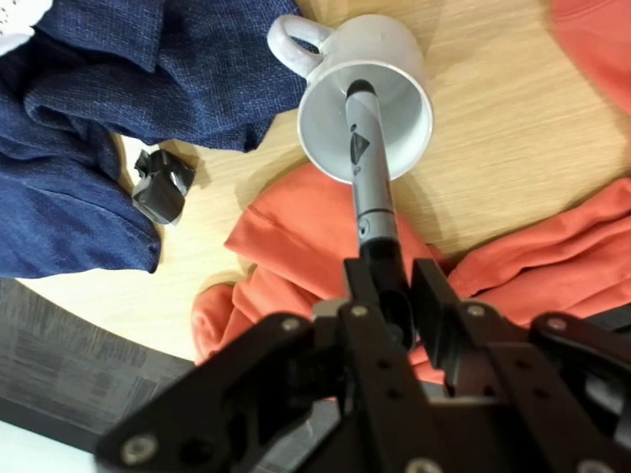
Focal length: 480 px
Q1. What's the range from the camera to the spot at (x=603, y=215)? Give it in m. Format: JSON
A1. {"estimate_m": 0.463}

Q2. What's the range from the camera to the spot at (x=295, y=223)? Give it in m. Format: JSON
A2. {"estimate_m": 0.487}

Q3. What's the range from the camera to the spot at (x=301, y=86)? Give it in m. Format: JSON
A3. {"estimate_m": 0.409}

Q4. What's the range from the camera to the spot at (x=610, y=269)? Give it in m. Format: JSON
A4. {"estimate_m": 0.481}

